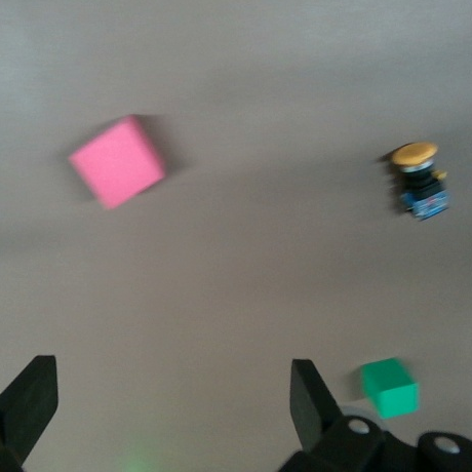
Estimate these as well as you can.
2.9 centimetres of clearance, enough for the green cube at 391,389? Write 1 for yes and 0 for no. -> 0
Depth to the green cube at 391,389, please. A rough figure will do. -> 51 centimetres
